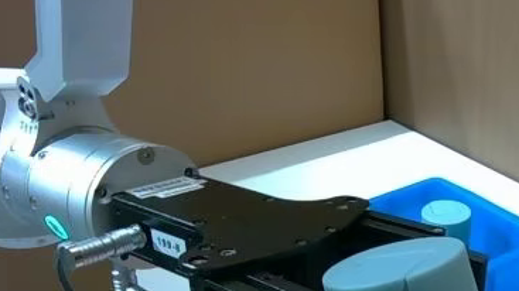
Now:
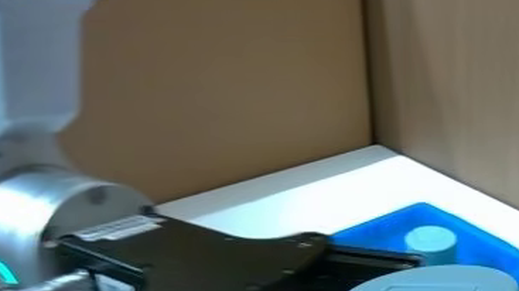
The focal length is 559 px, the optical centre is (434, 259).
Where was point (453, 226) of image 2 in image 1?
[467, 201]
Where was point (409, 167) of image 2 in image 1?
[422, 143]
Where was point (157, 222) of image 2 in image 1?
[201, 183]
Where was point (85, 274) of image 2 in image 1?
[139, 229]
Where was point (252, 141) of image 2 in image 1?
[268, 115]
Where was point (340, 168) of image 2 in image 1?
[353, 143]
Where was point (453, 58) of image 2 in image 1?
[469, 35]
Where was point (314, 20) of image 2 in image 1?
out of view
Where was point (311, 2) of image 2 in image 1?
out of view
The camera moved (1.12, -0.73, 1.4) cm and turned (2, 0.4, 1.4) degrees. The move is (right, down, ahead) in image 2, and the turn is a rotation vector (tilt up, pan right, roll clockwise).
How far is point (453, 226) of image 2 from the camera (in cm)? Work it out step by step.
Match in image 1: (467, 201)
Lens distortion: small
Without the rotation = (467, 201) rotated by (-2, -0.4, -1.4) degrees = (462, 220)
Shift in x = 462 - 453 = 9 px, too small to triangulate
Depth by eye ≈ 59.1 cm
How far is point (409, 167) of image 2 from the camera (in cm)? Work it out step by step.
Match in image 1: (422, 143)
Lens distortion: small
Without the rotation = (422, 143) rotated by (-2, -0.4, -1.4) degrees = (416, 164)
Shift in x = 416 - 409 = 7 px, too small to triangulate
Depth by eye ≈ 90.0 cm
